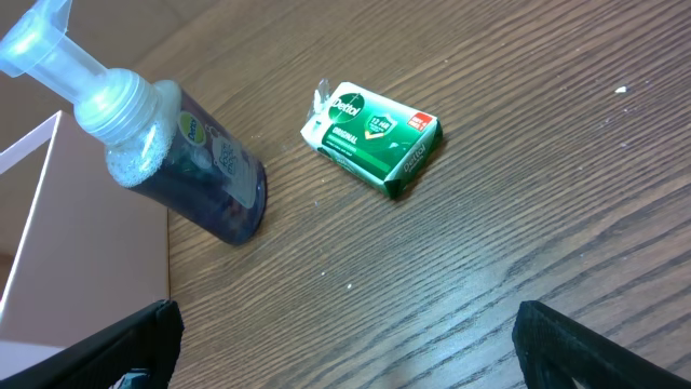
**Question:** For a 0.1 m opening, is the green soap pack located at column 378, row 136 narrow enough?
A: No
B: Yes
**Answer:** B

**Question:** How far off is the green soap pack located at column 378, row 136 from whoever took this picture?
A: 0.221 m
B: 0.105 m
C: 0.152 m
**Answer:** A

